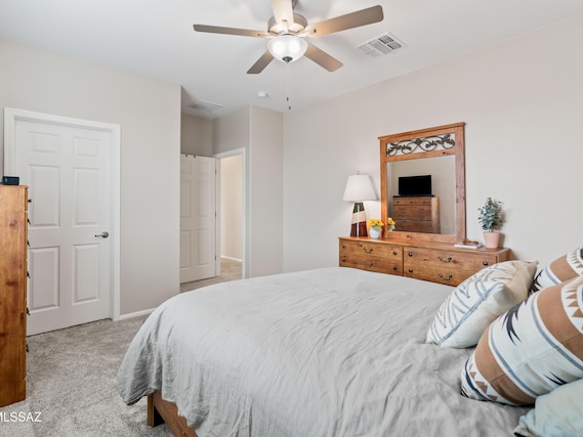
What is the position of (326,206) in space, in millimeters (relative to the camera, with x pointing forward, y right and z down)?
(4443, 473, -169)

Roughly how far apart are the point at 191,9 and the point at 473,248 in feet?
9.95

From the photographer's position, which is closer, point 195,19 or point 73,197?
point 195,19

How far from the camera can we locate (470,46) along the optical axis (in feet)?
9.88

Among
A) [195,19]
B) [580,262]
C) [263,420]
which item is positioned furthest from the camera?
[195,19]

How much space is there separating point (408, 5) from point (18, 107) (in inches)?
132

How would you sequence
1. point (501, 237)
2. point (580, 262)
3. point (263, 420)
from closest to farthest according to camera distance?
point (263, 420) < point (580, 262) < point (501, 237)

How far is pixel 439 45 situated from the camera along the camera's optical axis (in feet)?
9.76

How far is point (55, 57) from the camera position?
296 cm

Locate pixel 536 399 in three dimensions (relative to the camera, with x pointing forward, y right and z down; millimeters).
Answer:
(797, 587, 436)

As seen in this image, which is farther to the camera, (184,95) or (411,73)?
(184,95)

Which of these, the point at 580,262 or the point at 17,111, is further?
the point at 17,111

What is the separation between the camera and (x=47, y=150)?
299 cm

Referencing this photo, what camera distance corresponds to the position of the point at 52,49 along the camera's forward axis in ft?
9.59

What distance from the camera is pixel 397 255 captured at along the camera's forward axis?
10.7 feet

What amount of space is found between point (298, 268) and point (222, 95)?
2.63m

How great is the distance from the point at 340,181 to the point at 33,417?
3658 mm

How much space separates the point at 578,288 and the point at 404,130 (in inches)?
123

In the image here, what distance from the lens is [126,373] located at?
1590 millimetres

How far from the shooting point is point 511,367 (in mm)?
819

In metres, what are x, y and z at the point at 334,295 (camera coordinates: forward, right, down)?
(1.77, 0.23, 0.42)

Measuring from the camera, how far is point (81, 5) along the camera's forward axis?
229 cm

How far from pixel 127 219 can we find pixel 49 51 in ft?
5.62
